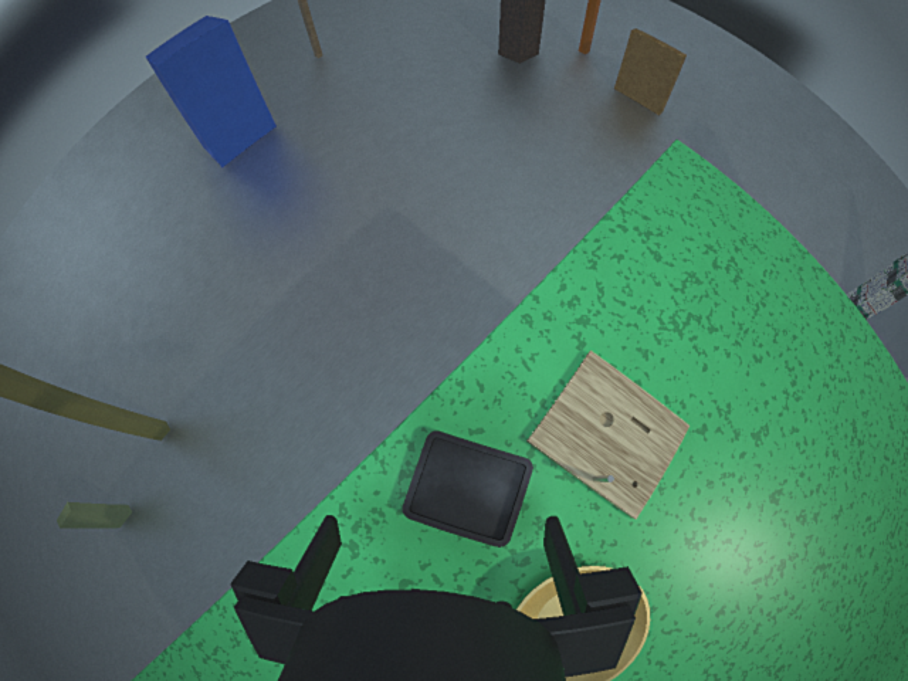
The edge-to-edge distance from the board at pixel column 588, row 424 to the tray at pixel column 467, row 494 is 0.5 inches.
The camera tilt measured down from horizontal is 70 deg.
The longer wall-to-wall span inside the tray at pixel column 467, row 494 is 3.2 inches.
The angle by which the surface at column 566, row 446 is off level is 0 deg.
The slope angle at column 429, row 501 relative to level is 0 deg.
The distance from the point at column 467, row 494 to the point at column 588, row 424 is 4.8 inches.
